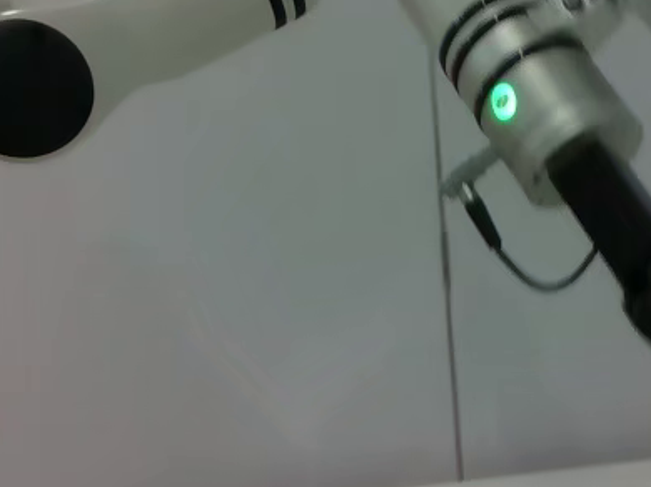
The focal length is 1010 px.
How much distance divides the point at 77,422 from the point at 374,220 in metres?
0.286

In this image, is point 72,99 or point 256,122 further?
point 256,122

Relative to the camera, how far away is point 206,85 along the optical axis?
31.52 inches

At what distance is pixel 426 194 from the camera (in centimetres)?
81.7

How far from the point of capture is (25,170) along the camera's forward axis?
0.807 m

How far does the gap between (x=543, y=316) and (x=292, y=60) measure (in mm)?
294

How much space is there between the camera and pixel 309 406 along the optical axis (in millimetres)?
840

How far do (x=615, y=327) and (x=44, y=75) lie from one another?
21.69 inches

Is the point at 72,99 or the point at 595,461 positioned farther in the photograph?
the point at 595,461

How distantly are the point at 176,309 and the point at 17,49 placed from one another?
40.7cm

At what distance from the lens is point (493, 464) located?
0.851 metres

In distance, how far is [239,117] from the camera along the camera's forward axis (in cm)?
80.5

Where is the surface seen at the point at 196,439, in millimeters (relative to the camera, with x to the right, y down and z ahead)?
(-104, 159, 841)

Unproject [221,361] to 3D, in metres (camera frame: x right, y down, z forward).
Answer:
(-0.084, 0.095, 0.833)

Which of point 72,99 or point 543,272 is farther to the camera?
point 543,272

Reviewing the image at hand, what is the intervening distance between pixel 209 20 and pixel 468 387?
46.1 cm

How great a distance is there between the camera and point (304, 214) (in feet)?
2.682

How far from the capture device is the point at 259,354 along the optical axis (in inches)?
32.80

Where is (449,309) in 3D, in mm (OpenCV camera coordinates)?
(103, 55, 831)

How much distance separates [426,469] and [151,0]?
51.3 centimetres

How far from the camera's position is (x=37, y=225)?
2.670 feet
